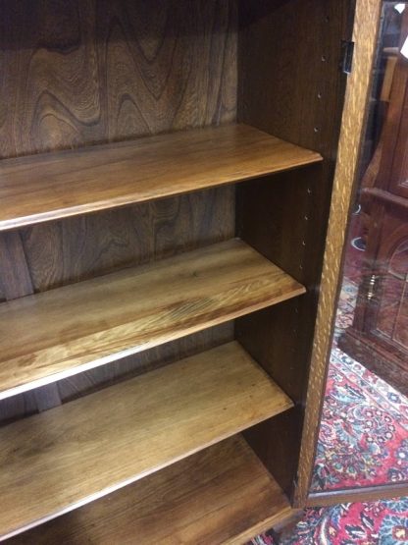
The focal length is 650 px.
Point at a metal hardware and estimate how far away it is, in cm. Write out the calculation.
Location: (347, 56)
Endpoints: (346, 73), (347, 40)
Size in the image = √((347 - 346)² + (73 - 40)²) = 33 px
Physical size ≈ 6.0 cm
Distance = focal length × physical size / size in the image = 650 × 6.0 / 33 = 118.2 cm
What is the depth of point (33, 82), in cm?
130.9
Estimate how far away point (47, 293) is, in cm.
148.5
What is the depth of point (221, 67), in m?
1.473
